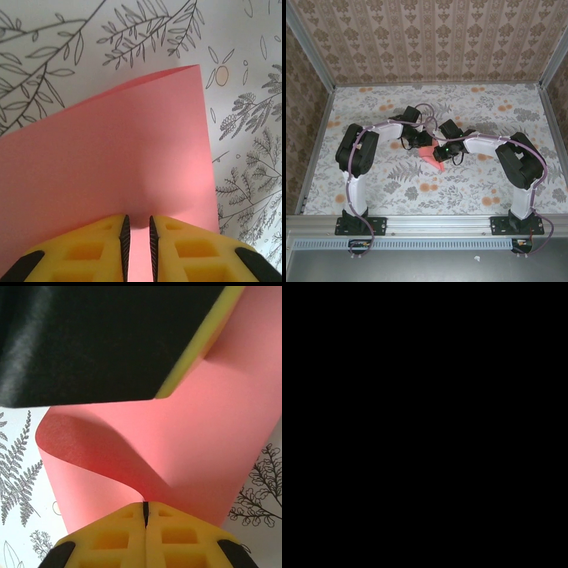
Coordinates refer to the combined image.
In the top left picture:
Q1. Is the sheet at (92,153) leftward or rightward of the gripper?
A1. left

